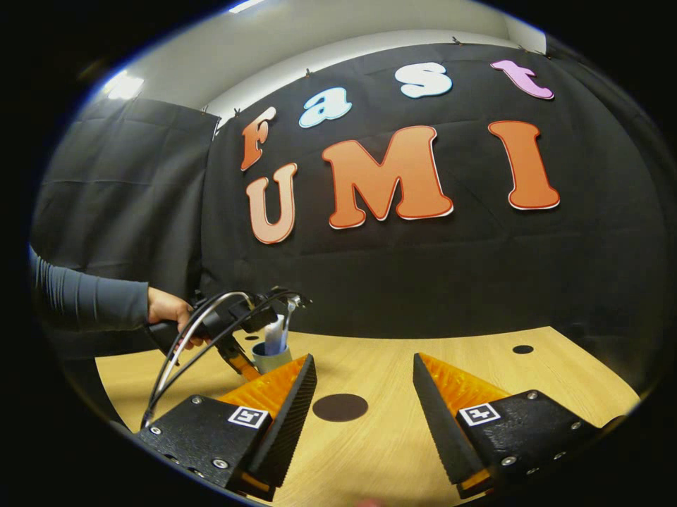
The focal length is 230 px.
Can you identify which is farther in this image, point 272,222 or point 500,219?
point 272,222

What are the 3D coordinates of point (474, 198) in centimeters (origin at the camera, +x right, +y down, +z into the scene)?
(34.0, -16.1, 47.9)

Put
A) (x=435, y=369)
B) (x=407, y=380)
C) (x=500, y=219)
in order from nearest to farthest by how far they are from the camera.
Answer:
(x=435, y=369) < (x=407, y=380) < (x=500, y=219)

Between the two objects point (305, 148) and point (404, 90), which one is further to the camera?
point (305, 148)

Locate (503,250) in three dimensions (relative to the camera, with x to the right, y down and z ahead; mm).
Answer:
(411, -12, 458)

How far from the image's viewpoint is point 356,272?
26.81 inches

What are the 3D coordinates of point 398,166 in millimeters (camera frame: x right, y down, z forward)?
(163, -278, 571)

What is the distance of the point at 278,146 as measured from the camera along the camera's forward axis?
2.688ft

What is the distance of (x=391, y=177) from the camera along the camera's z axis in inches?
23.05

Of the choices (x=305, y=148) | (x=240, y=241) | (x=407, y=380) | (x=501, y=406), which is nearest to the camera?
(x=501, y=406)

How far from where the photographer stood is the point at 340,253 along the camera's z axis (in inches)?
27.54

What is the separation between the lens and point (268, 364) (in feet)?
1.209

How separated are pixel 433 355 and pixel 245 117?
1475 mm

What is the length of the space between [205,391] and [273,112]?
1.205 m

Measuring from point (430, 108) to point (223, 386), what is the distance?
1.003 metres

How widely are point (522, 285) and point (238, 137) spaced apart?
1.421 meters

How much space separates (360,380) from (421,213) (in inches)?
19.19

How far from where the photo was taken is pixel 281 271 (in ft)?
2.757

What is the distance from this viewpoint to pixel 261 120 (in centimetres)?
88.4

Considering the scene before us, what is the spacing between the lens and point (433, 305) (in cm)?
57.3

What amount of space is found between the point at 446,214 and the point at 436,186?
8.8 centimetres

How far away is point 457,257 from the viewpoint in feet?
1.722

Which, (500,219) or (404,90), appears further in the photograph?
(404,90)
